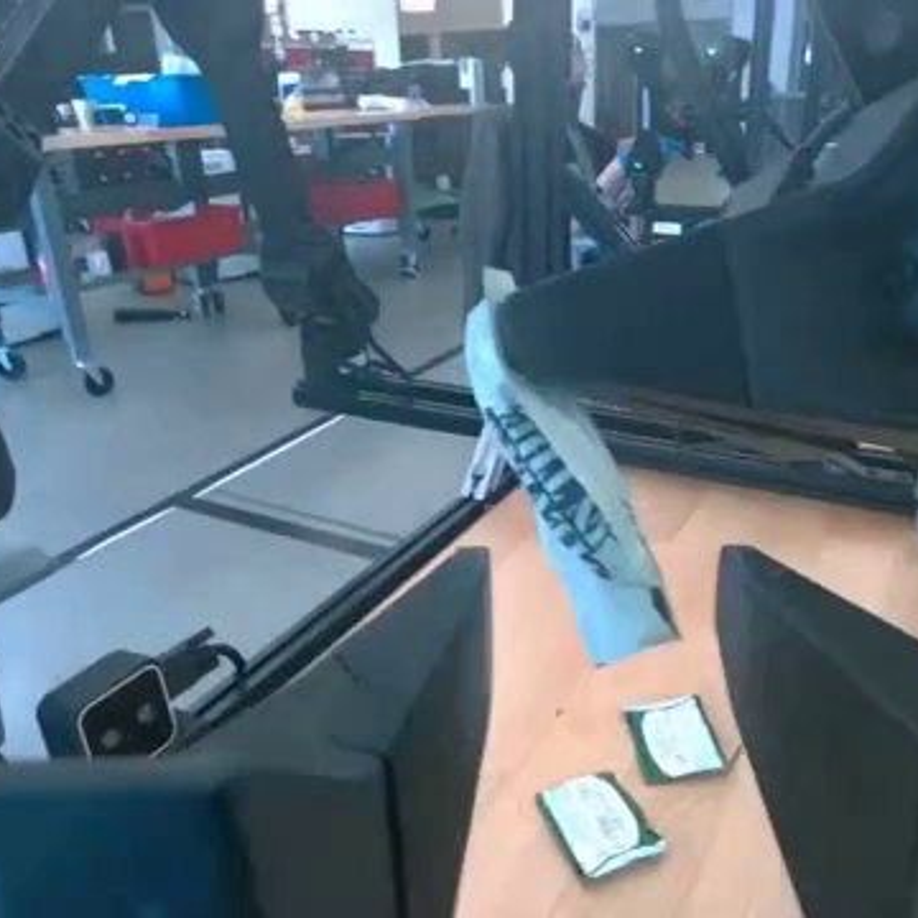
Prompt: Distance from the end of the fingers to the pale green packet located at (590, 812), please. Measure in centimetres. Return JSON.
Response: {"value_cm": 27.9}

